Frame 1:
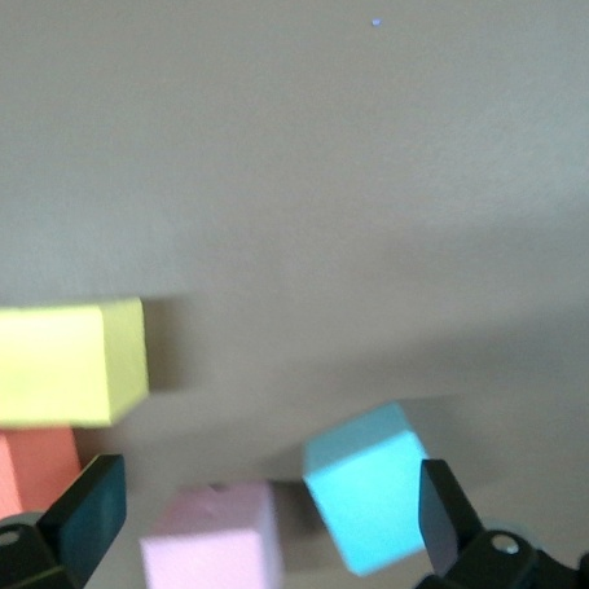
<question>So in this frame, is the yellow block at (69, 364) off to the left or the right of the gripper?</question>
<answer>left</answer>
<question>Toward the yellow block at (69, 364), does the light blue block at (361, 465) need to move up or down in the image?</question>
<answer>up</answer>
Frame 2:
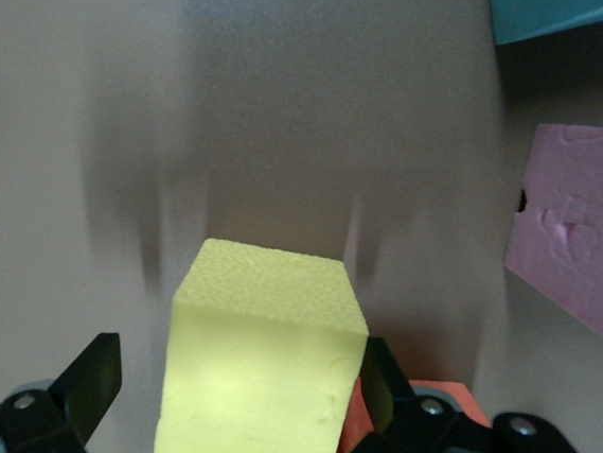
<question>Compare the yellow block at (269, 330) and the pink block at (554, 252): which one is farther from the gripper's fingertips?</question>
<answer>pink block</answer>
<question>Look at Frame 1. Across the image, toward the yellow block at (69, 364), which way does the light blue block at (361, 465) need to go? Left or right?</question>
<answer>left</answer>
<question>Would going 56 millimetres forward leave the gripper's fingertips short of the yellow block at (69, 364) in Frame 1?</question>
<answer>Yes.</answer>
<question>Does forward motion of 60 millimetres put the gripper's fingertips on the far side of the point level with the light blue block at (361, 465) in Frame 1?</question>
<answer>No.</answer>
